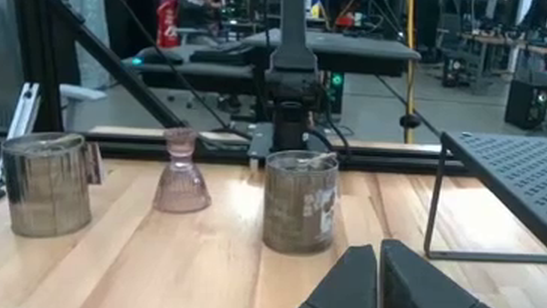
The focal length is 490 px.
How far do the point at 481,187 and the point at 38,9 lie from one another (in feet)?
2.209

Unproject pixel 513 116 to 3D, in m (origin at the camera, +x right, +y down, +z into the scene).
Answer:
(1.818, -0.287, 3.507)

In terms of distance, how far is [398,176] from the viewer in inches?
28.45

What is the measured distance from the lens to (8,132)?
2.364 ft

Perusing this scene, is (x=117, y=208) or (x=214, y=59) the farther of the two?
(x=214, y=59)

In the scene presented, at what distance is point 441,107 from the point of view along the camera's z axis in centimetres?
367.5

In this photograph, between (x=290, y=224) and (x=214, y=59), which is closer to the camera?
(x=290, y=224)

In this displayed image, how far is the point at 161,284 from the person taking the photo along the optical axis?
0.439 metres

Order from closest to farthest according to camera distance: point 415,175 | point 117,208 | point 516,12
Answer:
point 117,208
point 415,175
point 516,12

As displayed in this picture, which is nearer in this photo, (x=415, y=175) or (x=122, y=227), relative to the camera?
(x=122, y=227)

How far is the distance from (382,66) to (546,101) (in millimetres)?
2883

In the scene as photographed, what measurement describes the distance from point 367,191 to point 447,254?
0.182 m

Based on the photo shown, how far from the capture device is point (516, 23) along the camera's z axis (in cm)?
411.8

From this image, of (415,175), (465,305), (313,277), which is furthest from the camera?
(415,175)

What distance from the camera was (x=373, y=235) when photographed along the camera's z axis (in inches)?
21.19

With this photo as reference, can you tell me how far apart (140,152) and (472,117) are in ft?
10.261

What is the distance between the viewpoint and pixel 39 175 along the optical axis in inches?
19.94

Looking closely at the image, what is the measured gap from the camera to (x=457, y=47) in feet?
13.938

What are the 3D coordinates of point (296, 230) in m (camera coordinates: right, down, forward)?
(0.025, 0.077, 0.484)

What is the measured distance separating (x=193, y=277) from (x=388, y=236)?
0.219 metres

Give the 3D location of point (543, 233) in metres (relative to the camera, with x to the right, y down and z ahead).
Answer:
(0.154, 0.045, 0.259)

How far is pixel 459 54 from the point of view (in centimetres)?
416.2

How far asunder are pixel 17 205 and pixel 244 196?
24.7cm
